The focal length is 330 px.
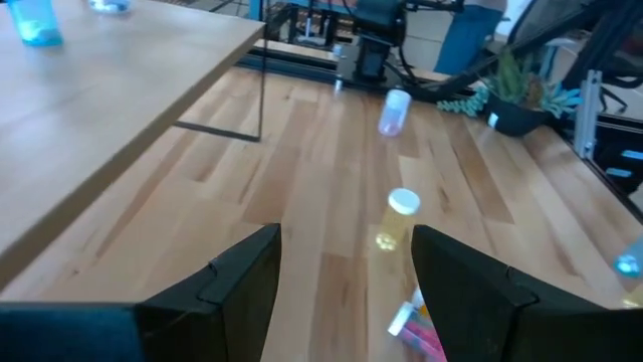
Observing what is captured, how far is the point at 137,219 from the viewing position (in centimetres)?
30.3

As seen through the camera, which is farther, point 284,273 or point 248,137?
point 248,137

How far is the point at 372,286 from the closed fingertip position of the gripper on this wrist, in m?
0.194

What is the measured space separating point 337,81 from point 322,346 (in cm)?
47.5

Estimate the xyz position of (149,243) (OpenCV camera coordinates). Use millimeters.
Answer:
(-153, 53, 284)

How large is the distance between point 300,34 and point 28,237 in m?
2.709

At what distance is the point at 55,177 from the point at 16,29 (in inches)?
7.27

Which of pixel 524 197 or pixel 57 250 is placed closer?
pixel 57 250

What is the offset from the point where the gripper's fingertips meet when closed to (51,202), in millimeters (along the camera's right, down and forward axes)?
(-111, -12, 10)

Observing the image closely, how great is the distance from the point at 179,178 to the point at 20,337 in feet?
1.127

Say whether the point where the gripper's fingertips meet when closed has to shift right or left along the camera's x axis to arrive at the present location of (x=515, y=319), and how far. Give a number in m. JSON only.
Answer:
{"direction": "right", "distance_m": 0.025}

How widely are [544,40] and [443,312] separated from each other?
24.09 inches

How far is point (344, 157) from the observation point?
43.4cm

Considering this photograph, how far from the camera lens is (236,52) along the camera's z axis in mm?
275

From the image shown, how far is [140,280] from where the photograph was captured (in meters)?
0.257

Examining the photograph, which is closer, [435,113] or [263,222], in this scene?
[263,222]

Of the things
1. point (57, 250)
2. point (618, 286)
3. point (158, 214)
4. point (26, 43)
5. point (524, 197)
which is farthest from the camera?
point (524, 197)

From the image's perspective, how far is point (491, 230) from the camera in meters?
0.366

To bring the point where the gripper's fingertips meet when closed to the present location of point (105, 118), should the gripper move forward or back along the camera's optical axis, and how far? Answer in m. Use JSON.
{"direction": "forward", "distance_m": 0.056}

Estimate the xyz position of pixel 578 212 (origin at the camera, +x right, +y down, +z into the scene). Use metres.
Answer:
(0.330, 0.037, 0.417)

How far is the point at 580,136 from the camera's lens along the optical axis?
1.806ft

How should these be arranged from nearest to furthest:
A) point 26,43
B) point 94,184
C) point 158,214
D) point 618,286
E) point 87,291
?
point 94,184
point 26,43
point 87,291
point 158,214
point 618,286

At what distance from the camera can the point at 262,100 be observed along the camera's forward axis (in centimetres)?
50.5

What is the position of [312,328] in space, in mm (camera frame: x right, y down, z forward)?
(-8, 111, 250)

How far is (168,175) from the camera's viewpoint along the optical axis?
0.355m

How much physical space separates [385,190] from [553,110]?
0.330 m

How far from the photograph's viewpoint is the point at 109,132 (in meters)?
0.157
